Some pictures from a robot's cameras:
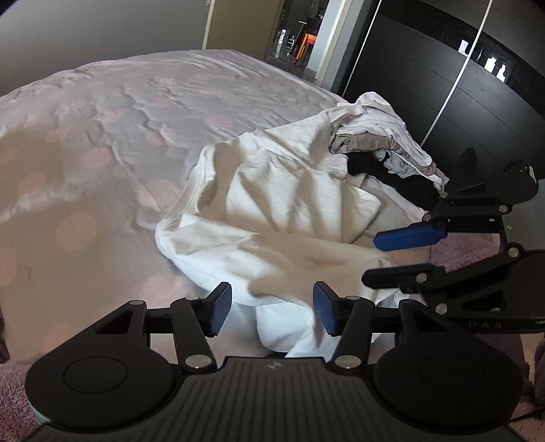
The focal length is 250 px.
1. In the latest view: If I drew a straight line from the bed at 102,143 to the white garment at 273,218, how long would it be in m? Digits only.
0.401
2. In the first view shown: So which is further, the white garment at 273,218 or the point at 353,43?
point at 353,43
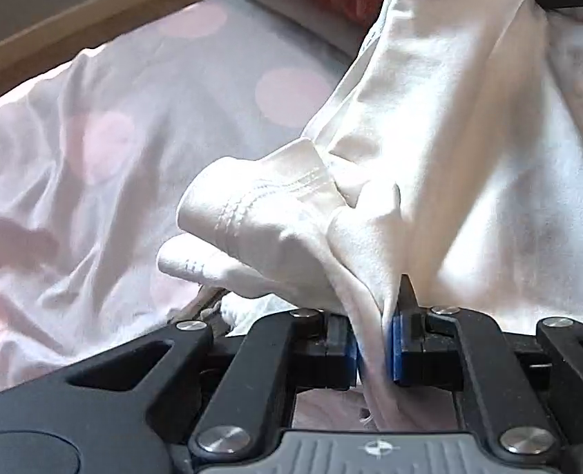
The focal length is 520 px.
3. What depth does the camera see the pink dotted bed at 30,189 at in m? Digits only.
0.357
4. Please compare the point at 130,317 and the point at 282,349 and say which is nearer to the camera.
point at 282,349
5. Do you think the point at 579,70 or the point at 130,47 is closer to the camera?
point at 579,70
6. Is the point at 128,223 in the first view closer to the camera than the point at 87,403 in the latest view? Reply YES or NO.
NO
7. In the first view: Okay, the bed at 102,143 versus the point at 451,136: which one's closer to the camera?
bed at 102,143
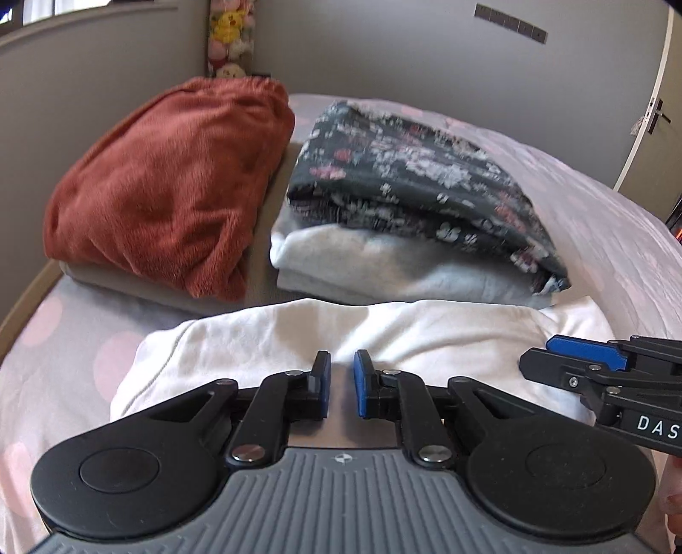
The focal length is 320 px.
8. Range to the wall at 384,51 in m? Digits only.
1.363
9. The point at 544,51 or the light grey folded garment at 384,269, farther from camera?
point at 544,51
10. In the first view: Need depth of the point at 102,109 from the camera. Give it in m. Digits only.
0.515
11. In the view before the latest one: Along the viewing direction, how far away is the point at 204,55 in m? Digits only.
0.473
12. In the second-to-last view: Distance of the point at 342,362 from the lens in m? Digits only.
0.105
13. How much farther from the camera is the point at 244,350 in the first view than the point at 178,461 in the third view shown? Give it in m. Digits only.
0.213
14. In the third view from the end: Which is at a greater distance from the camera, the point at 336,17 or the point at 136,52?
point at 336,17
